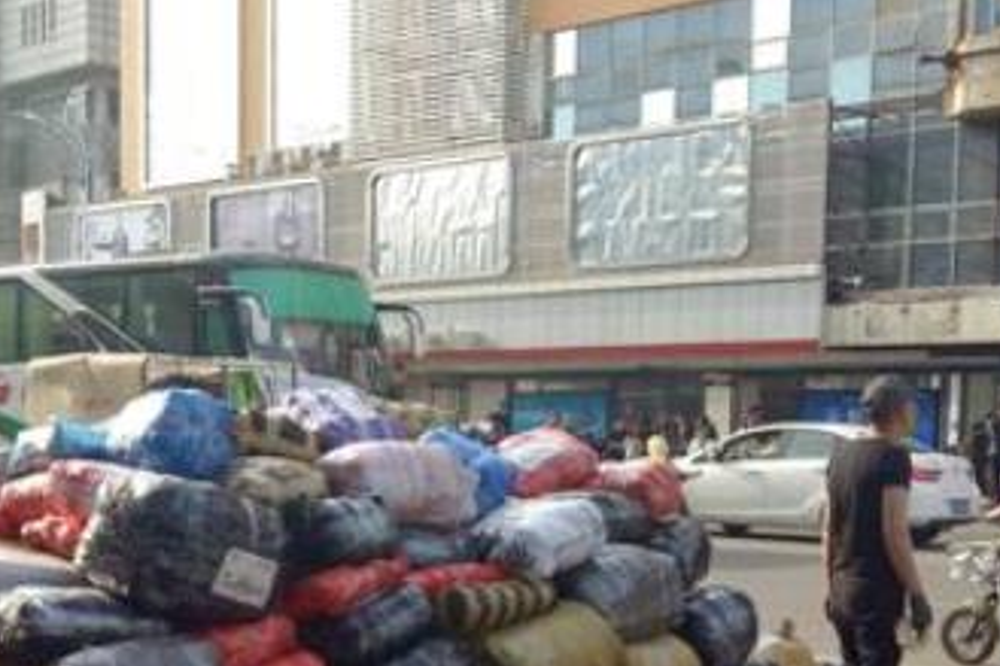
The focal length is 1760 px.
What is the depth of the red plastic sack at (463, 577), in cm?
626.4
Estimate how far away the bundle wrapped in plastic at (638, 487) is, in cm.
768.0
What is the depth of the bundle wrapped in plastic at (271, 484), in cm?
596.9
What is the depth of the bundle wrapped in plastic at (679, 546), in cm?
753.1
